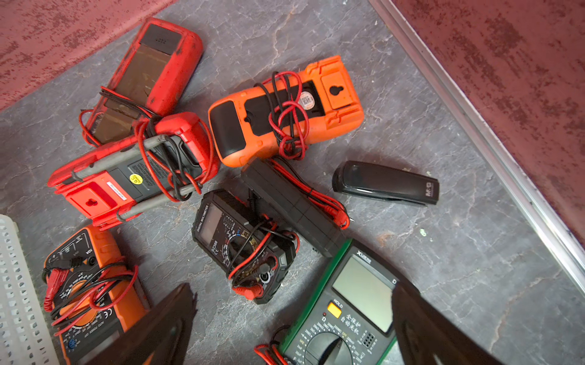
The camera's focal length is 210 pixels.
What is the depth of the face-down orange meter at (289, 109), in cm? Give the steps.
Physical size ≈ 16.7 cm
Opposite edges: (212, 133), (354, 90)
Apparent size = √((354 - 212)² + (133 - 90)²) = 148 px
Depth = focal length · physical size / apparent size = 210 · 16.7 / 148 = 23.7 cm
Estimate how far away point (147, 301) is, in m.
0.258
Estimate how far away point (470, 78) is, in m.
0.278
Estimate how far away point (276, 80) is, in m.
0.238
